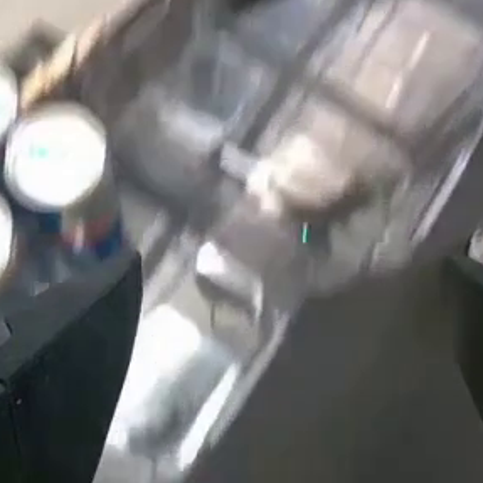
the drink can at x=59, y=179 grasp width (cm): 5.2
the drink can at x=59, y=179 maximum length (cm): 8.6
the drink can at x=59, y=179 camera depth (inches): 11.4
